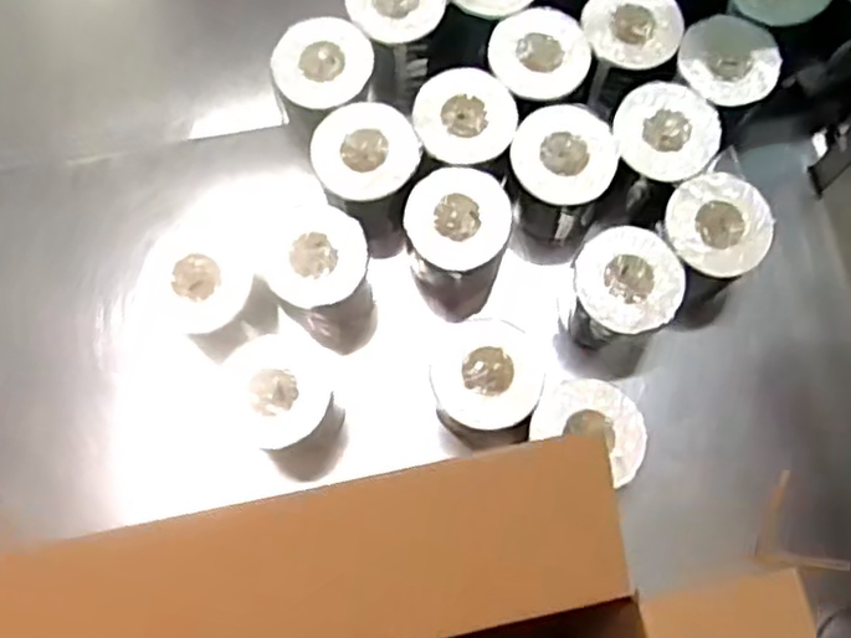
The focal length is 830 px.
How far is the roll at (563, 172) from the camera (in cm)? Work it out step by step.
Endpoints: (563, 104), (563, 254)
True span: about 14.4 cm
Apparent span = 254 - 104 = 150 px
Distance = focal length * true span / apparent span = 830 * 14.4 / 150 = 79.7 cm
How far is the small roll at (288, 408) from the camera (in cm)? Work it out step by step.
Endpoints: (290, 336), (290, 479)
True span: about 12.9 cm
Apparent span = 479 - 336 = 143 px
Distance = focal length * true span / apparent span = 830 * 12.9 / 143 = 74.9 cm
